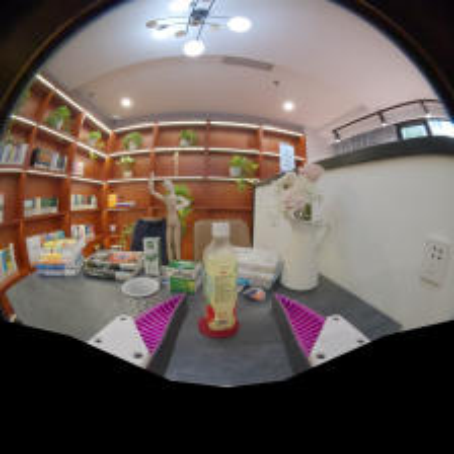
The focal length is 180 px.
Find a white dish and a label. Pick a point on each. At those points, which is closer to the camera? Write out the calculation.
White dish: pixel (140, 288), depth ≈ 33.0 cm
Label: pixel (221, 278), depth ≈ 27.6 cm
Compare the depths: 27.6 < 33.0
Answer: label
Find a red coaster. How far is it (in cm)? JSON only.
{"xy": [219, 333], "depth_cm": 29.7}
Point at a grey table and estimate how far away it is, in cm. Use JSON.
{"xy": [223, 355], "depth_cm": 24.4}
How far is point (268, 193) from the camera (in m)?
1.197
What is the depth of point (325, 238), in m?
0.585
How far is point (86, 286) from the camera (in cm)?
40.0
